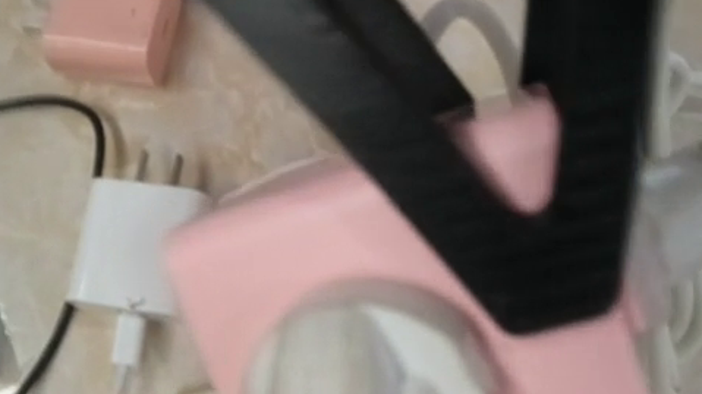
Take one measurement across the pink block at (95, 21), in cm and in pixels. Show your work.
Physical size: about 4.7 cm
Edge pixels: (51, 18), (175, 29)
Size in pixels = sqrt((175 - 51)^2 + (29 - 18)^2) = 124 px
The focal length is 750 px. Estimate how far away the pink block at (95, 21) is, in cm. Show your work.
Distance from the camera = focal length * physical size / size in pixels = 750 * 4.7 / 124 = 28.4 cm
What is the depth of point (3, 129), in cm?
27.3
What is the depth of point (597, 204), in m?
0.084
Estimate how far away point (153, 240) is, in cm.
23.6
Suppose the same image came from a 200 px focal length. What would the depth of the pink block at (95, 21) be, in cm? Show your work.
Distance from the camera = focal length * physical size / size in pixels = 200 * 4.7 / 124 = 7.6 cm
